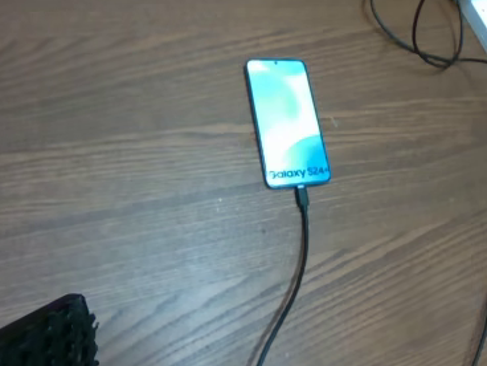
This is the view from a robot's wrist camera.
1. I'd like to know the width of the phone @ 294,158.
73 millimeters.
